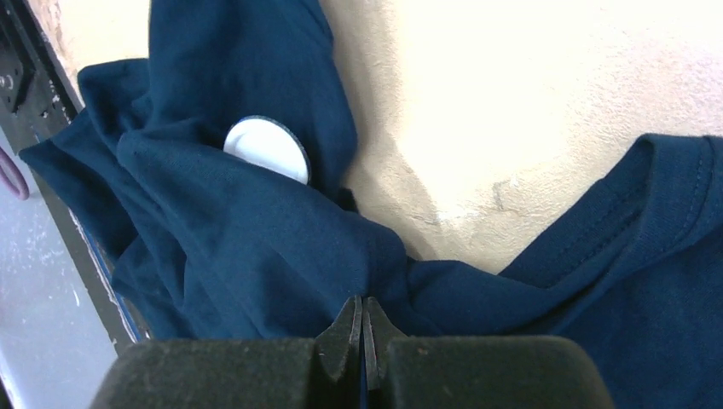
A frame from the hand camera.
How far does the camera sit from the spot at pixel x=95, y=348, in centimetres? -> 38.8 cm.
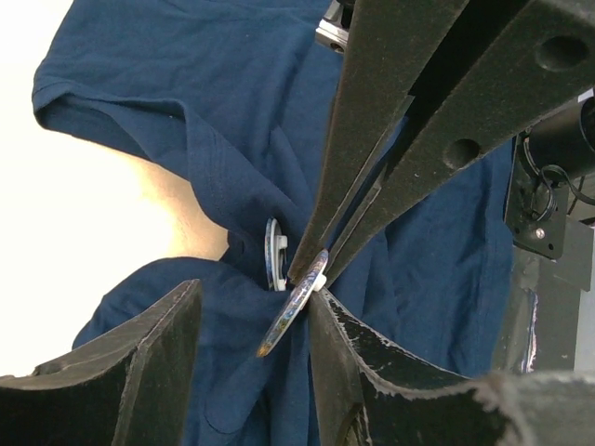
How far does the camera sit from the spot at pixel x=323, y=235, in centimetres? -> 13.5 cm.
